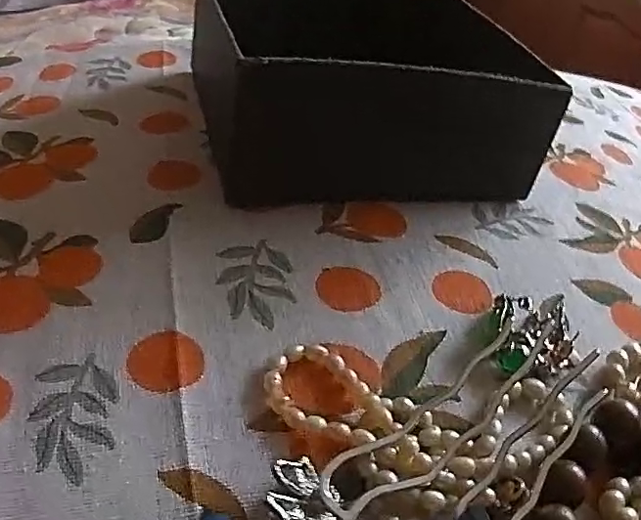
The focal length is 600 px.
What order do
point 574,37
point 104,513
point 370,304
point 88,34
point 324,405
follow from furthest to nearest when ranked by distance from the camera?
point 574,37
point 88,34
point 370,304
point 324,405
point 104,513

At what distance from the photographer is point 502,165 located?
0.754 feet

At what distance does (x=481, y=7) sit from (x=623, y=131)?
6.065 ft

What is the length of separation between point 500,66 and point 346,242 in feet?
0.391

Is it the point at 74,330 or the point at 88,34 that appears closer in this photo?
the point at 74,330

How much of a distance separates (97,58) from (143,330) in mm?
203

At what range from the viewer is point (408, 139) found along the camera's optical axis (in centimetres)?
21.0

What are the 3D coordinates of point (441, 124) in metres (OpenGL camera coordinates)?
(0.042, 0.049, -0.208)

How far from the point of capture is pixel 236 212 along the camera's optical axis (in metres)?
0.210

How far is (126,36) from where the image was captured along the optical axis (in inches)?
44.72

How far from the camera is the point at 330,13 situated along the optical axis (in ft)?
0.948

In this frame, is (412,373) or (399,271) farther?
(399,271)

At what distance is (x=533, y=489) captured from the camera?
0.442 ft

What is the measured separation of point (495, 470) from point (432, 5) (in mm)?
250

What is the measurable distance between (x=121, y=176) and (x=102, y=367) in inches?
3.60

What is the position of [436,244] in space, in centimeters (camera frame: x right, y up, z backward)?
(4.2, 0.6, -21.4)

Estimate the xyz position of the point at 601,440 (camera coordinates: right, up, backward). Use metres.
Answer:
(0.079, -0.048, -0.150)

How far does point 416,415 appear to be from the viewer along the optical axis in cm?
15.2

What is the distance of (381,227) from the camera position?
217mm

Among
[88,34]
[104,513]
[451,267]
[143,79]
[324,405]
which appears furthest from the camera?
[88,34]

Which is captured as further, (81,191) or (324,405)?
(81,191)

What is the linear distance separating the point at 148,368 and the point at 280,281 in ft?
0.170

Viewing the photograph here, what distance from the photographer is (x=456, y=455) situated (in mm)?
140
